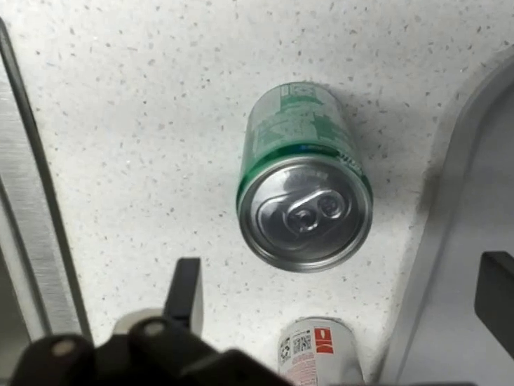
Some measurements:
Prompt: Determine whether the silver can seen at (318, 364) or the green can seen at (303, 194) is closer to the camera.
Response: Pretty sure it's the green can.

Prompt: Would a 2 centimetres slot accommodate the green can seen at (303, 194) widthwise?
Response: no

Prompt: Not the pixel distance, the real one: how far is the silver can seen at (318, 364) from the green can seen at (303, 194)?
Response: Best guess: 160 millimetres.

